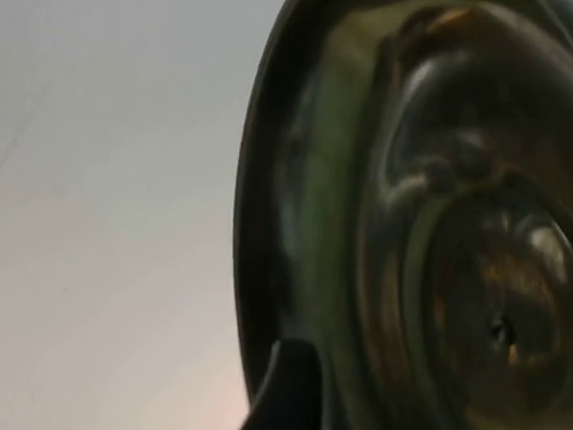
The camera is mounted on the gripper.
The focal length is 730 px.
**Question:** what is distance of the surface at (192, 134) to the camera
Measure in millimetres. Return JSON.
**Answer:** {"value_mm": 742}

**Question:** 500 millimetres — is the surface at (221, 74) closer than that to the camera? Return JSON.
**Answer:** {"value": false}

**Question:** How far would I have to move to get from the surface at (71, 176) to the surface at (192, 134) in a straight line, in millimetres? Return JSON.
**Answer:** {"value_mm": 128}

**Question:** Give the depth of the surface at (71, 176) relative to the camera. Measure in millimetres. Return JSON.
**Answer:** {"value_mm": 720}

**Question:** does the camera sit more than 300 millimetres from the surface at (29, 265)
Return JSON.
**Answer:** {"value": true}

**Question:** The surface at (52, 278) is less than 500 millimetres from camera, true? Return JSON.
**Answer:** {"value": false}

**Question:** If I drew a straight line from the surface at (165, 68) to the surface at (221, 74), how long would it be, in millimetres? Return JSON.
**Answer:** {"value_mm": 58}

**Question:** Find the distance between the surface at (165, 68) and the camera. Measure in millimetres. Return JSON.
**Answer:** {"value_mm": 671}

